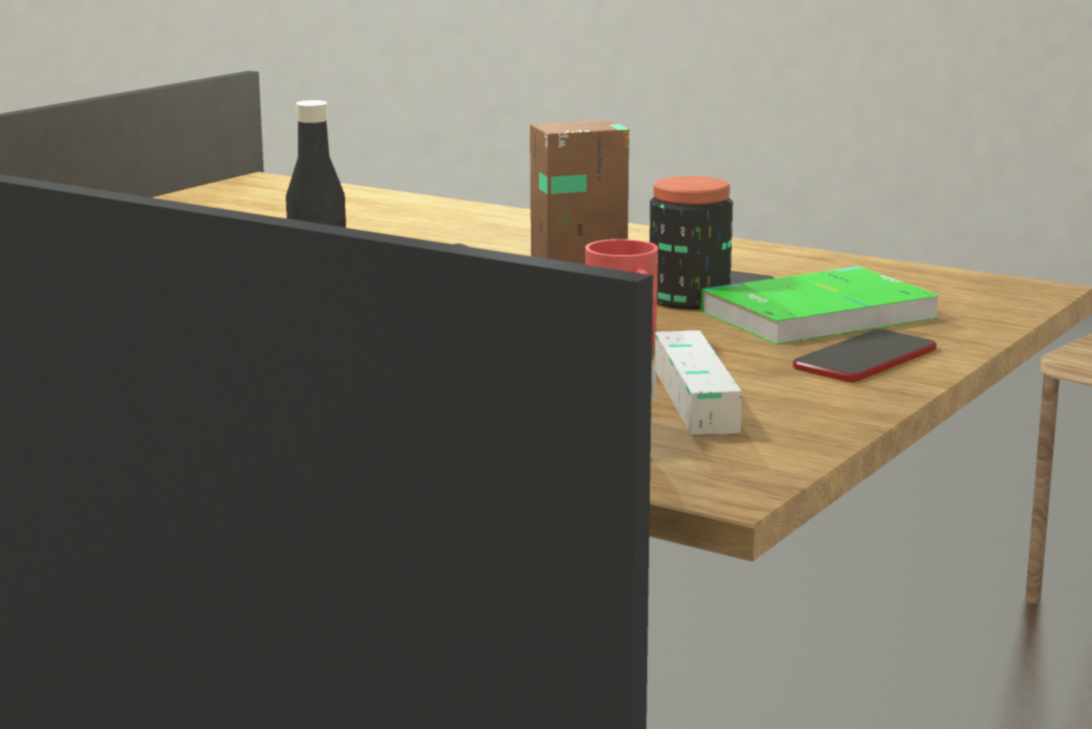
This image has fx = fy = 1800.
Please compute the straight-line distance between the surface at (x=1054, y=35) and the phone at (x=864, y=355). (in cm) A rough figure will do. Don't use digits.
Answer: three hundred fifty-one centimetres
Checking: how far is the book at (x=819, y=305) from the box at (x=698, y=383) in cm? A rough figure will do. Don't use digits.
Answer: thirty-four centimetres
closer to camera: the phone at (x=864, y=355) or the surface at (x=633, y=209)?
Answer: the phone at (x=864, y=355)
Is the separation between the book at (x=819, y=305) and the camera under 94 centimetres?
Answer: no
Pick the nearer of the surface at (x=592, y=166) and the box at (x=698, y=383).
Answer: the box at (x=698, y=383)
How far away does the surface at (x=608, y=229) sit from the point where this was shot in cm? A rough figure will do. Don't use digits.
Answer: two hundred one centimetres
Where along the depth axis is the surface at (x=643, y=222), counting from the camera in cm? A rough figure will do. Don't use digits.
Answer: five hundred four centimetres
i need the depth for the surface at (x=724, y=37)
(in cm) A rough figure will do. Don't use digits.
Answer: four hundred ninety centimetres
